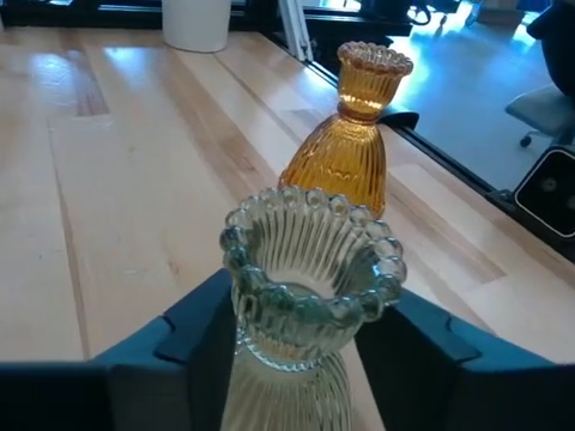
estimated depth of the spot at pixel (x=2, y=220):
19.1 centimeters
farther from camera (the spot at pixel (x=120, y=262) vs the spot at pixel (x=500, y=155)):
the spot at pixel (x=500, y=155)
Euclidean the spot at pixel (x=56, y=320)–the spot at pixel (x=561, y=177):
29.4 centimeters
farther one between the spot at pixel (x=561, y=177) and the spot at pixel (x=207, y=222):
the spot at pixel (x=561, y=177)
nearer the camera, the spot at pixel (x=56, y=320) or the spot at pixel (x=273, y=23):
the spot at pixel (x=56, y=320)
